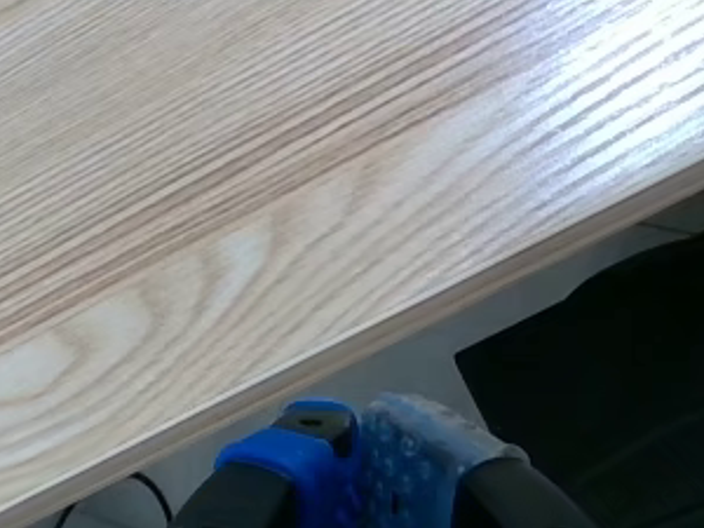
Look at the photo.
<question>Given the point at 404,313 and the point at 50,48, return the one farther from the camera.</question>
<answer>point at 50,48</answer>
<question>Given the point at 573,451 and the point at 141,36, return the one farther from the camera.</question>
<answer>point at 573,451</answer>
<question>Looking at this photo, what's the depth of the point at 301,167? Report lengths in centimeters.</question>
<answer>21.0</answer>
<question>Please tell me the depth of the point at 646,26 as seen from the camera. Report lengths in centimeters.</question>
<answer>20.3</answer>
<question>Distance between the point at 646,26 and the point at 404,313 please
Report lengths in centimeters.</question>
<answer>7.7</answer>
<question>How far is the point at 301,167 to the point at 573,451? Report lengths in centimeters.</question>
<answer>23.4</answer>
<question>Calculate the distance from the point at 99,247 to the point at 141,36. Report lengths in centimeters.</question>
<answer>5.5</answer>
<question>Where along the depth axis is the point at 99,247, counting from the camera? Report lengths in centimeters.</question>
<answer>21.4</answer>
